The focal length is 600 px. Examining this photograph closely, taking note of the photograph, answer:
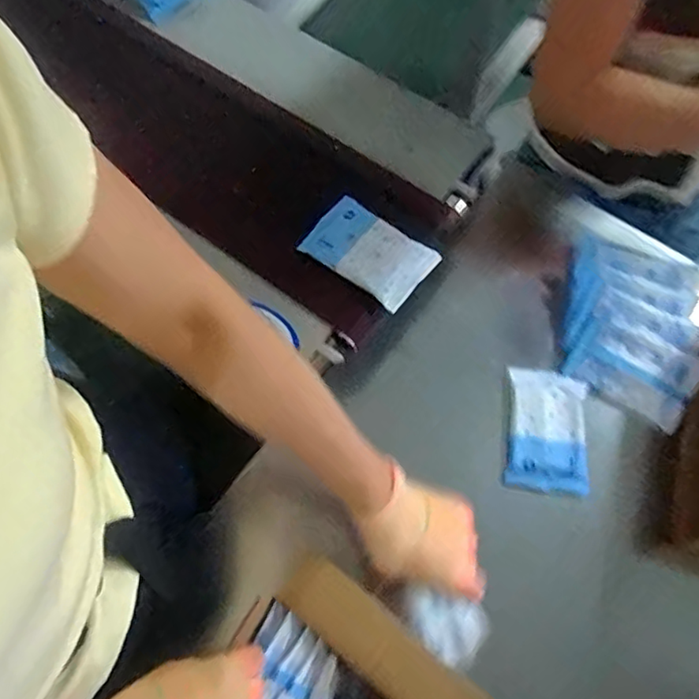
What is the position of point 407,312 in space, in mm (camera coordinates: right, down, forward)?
(61, -38, 622)

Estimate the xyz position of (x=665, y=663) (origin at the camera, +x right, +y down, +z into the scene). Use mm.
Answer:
(355, 352, 670)

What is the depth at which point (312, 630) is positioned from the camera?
1.579ft

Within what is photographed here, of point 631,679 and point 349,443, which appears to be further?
point 631,679

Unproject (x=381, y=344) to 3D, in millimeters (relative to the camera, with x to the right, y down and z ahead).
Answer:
(33, -5, 613)

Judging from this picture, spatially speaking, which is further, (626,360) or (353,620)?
(626,360)

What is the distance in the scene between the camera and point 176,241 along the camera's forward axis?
1.197 feet

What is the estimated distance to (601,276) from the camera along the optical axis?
697mm

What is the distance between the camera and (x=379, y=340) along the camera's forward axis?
61.4 centimetres

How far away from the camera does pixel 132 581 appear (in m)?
0.406

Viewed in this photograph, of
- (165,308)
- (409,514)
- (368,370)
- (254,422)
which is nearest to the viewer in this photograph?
(165,308)

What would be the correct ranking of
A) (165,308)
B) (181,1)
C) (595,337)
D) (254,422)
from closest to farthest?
(165,308) < (254,422) < (595,337) < (181,1)

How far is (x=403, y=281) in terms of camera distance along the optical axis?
61.8 centimetres

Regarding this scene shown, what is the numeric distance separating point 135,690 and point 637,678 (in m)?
0.575

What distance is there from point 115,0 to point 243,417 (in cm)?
65.7

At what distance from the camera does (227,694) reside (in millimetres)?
397

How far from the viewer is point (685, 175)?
0.771 meters

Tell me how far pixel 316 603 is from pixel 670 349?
467 millimetres

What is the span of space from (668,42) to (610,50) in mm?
58

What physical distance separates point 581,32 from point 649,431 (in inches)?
17.64

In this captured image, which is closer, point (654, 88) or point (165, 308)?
point (165, 308)

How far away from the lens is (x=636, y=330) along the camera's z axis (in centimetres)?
66.5

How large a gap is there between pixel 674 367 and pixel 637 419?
0.226 feet
